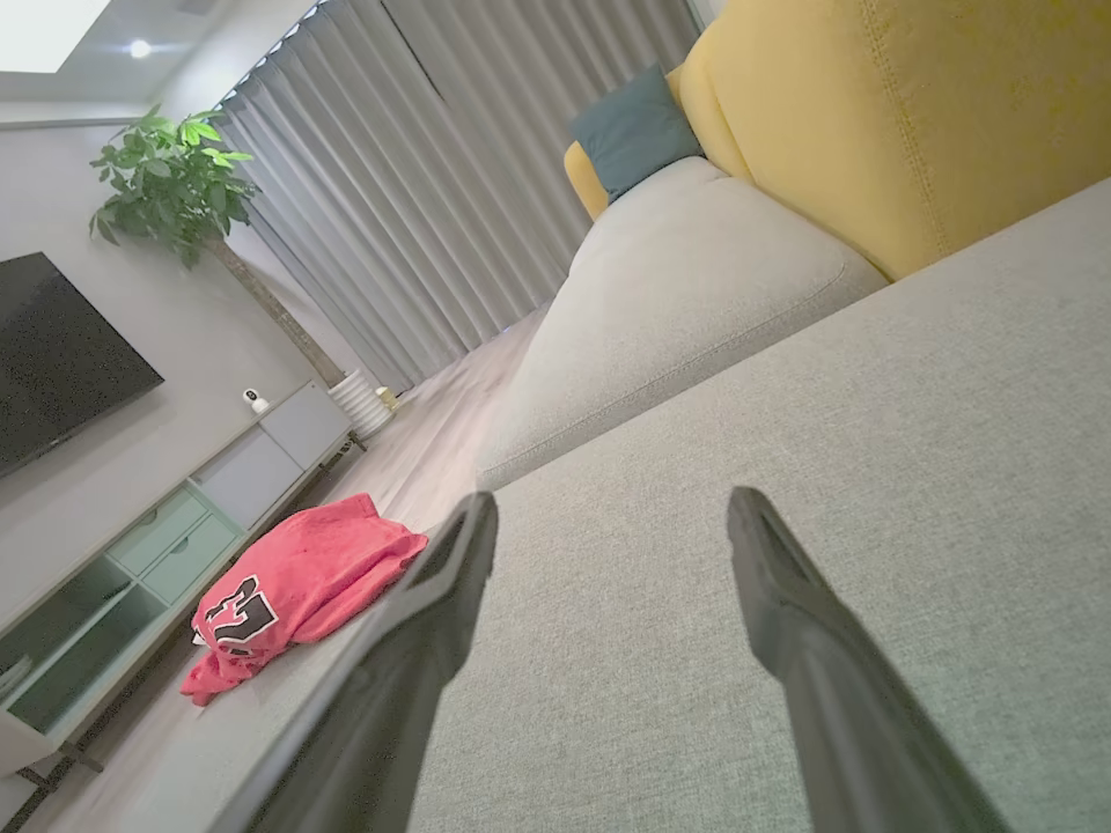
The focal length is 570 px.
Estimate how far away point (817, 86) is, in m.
0.562
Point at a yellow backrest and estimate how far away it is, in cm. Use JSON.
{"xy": [919, 117], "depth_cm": 46.4}
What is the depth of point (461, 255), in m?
3.801
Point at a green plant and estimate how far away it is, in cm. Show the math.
Location: (178, 200)
Endpoints: (105, 238), (219, 149)
Apparent size = √((219 - 105)² + (238 - 149)²) = 145 px
Real size ≈ 73.1 cm
Distance = focal length · real size / apparent size = 570 · 73.1 / 145 = 287.4 cm
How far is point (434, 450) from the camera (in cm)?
241.9
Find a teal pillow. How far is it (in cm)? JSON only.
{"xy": [631, 131], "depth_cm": 251.2}
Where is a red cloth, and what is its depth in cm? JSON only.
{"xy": [332, 557], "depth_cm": 52.1}
